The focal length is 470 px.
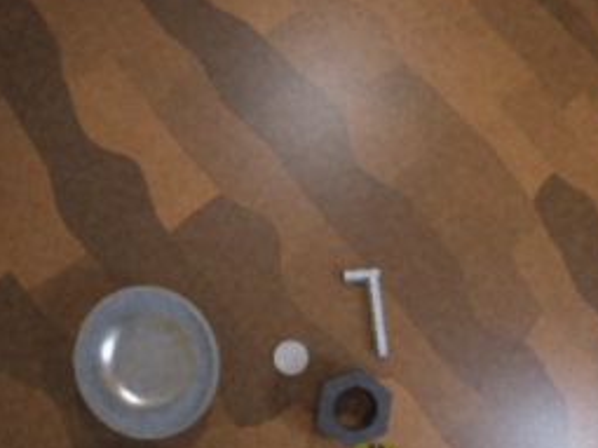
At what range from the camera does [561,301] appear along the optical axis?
0.930 ft

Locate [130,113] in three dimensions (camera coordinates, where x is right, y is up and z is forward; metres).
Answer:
(-0.108, 0.071, 0.282)

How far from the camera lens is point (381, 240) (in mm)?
279

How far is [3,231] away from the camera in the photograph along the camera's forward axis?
9.99 inches

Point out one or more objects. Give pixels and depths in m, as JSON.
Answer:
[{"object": "coin", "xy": [289, 357], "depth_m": 0.253}, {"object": "nut", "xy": [371, 418], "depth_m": 0.237}, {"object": "bowl", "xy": [146, 362], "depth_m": 0.241}, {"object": "hex key", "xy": [374, 303], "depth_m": 0.262}]

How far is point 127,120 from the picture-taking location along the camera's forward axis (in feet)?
0.92

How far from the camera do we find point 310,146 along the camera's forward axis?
289 millimetres

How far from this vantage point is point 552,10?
14.06 inches

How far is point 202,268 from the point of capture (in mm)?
262

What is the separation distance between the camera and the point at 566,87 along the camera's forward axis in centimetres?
33.3
